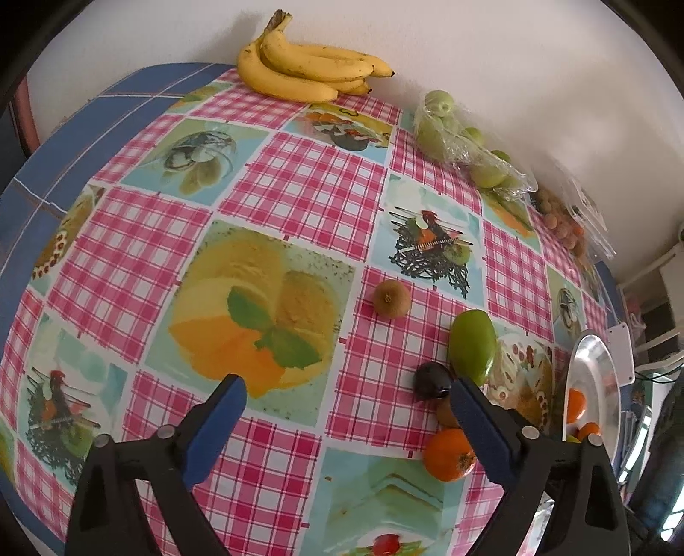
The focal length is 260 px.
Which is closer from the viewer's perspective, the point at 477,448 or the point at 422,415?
the point at 477,448

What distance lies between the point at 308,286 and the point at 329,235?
1.79 inches

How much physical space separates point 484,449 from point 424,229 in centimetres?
19.4

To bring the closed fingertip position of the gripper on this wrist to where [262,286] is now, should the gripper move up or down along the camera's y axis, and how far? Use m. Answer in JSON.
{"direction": "up", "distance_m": 0.044}

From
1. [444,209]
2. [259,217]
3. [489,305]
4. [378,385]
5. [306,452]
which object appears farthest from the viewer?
[444,209]

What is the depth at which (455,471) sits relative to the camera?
0.405 ft

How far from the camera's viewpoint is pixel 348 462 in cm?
13.6

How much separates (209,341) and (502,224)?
1.070 feet

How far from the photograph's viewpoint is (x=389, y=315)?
0.165m

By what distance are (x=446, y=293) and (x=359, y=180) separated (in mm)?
128

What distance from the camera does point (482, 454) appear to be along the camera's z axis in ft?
0.239

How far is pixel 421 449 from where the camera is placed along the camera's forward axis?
15.1cm

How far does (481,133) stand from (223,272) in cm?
38.8

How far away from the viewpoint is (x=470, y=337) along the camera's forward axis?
161 millimetres

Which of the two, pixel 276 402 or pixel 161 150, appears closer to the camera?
pixel 276 402

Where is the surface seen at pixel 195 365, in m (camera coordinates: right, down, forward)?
(-0.088, 0.038, 0.132)

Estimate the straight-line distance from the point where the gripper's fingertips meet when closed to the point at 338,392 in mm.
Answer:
30

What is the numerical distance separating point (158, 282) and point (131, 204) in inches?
3.44

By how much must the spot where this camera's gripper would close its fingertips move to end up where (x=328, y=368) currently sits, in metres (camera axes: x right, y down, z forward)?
(-0.011, 0.006, 0.025)

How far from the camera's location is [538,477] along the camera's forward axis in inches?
1.73

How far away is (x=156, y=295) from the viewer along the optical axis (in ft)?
0.453

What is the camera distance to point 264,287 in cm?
16.3

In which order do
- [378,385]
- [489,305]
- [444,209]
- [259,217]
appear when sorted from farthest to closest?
1. [444,209]
2. [489,305]
3. [259,217]
4. [378,385]

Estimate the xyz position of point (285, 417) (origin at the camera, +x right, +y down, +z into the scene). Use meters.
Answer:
(-0.035, 0.066, 0.137)

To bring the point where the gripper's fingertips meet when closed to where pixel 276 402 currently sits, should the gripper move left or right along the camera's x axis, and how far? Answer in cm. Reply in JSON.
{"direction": "left", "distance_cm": 4.0}

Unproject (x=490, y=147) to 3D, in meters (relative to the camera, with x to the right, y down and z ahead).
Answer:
(0.224, -0.240, 0.313)

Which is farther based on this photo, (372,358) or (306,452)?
(372,358)
